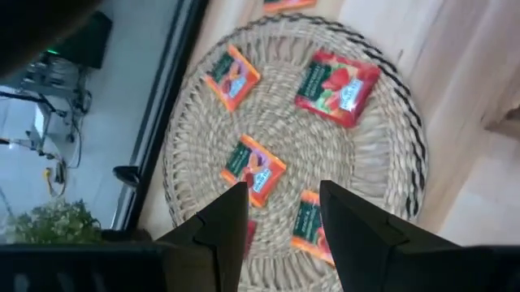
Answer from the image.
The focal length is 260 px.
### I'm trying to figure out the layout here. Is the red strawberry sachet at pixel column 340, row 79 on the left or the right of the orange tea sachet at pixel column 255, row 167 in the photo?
Right.

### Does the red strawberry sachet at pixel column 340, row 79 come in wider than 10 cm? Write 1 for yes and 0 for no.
0

